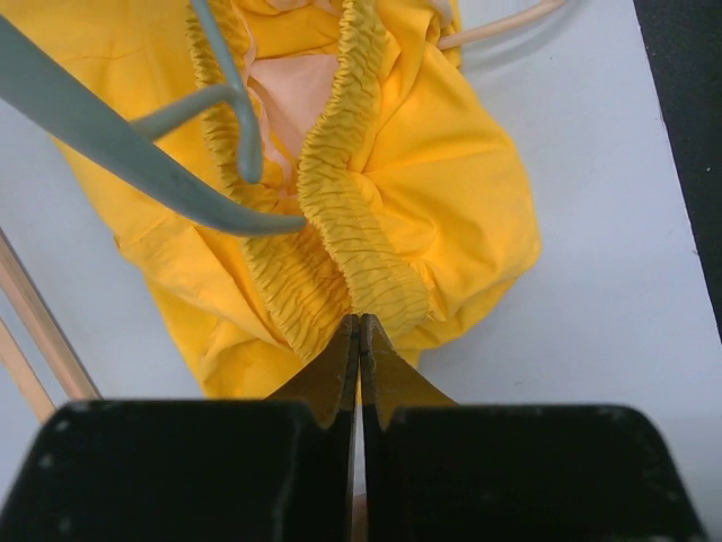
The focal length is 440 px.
the spot at column 507, row 228 distance from viewpoint - 190mm.
the spot at column 461, row 311 distance from viewpoint - 209mm.
the spot at column 569, row 147 distance from viewpoint - 201mm.
the spot at column 640, row 104 distance from viewpoint - 188mm.
the spot at column 636, row 225 distance from viewpoint - 204mm.
